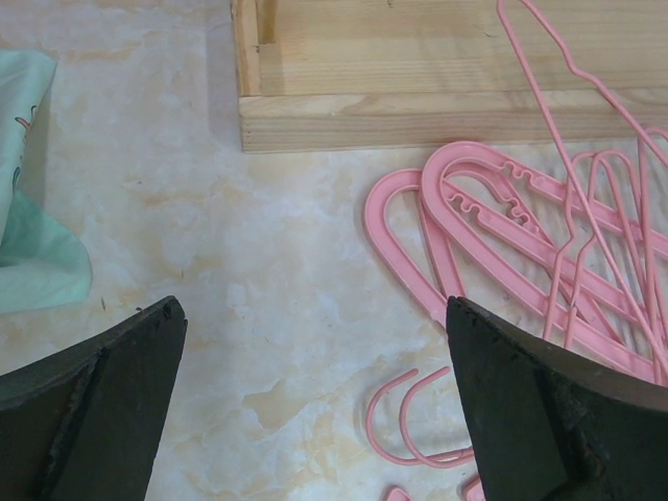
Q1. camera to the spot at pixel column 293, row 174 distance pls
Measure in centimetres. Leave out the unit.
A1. 34.5

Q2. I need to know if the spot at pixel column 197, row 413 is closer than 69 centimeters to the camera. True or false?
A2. true

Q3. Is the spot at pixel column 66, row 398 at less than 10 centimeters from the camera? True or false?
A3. true

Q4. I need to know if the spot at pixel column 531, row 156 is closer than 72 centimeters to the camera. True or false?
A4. true

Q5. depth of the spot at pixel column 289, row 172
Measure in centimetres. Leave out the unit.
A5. 34.5

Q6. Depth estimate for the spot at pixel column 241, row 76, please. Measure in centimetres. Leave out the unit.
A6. 30.3

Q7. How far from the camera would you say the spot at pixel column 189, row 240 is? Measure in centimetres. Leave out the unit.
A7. 32.0

